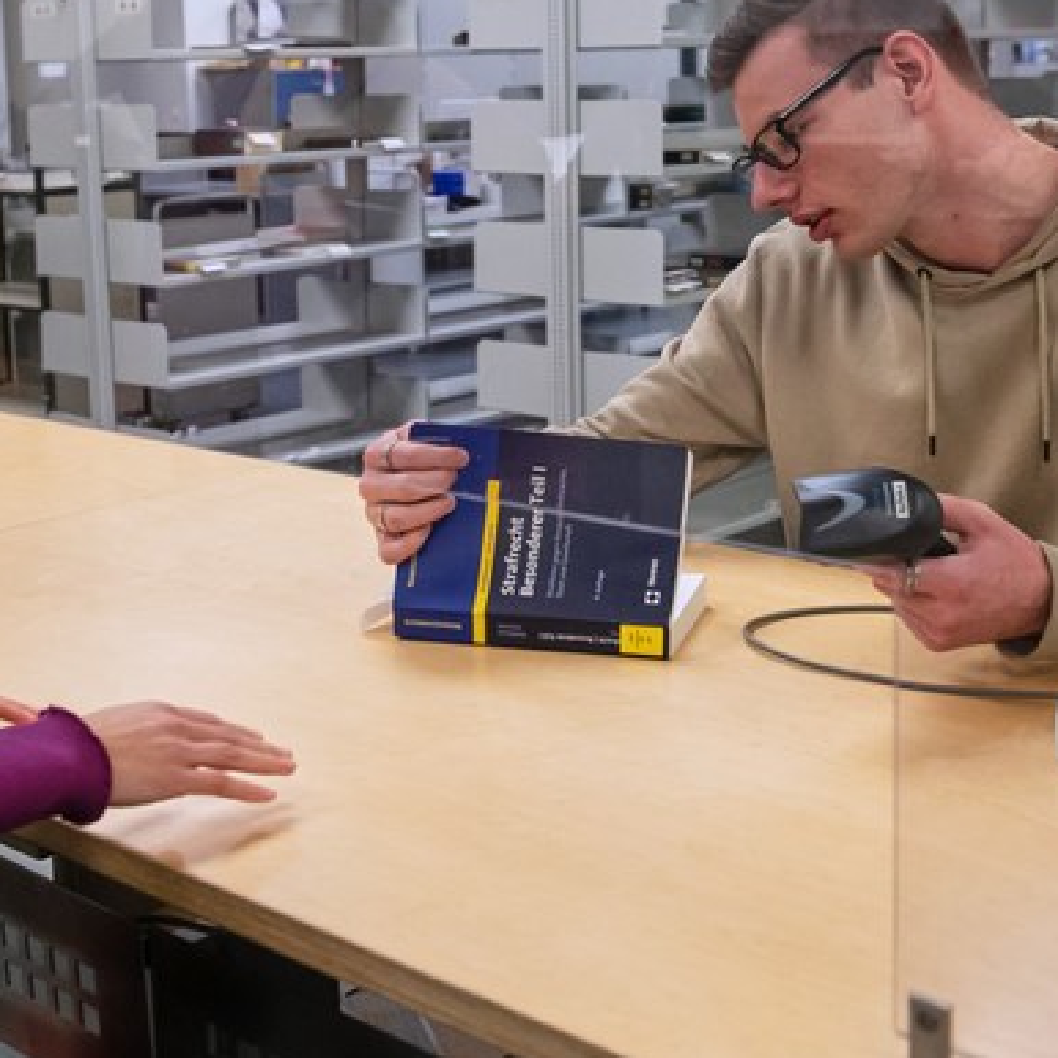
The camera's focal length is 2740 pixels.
Query: the depth at point 248,771, in meters?
Result: Roughly 1.80 m
Query: depth from camera for the barcode scanner at 870,516
Report lengths in meters.
Result: Roughly 1.84 m
Query: I'm trying to figure out if the man wearing glasses at 1001,343 or point 237,859 is closer to the camera. Which?
Result: Point 237,859
